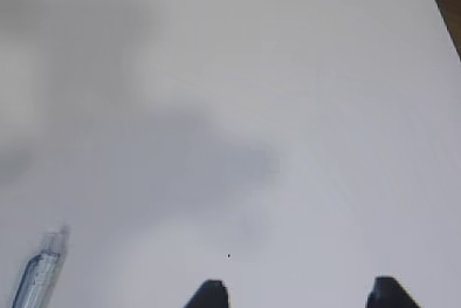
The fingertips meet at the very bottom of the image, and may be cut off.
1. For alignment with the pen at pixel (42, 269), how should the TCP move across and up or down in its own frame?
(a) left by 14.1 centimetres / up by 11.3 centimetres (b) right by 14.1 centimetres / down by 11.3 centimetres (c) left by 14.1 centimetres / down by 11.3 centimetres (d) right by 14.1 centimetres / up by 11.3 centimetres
c
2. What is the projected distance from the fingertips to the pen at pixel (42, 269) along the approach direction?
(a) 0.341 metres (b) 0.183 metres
b
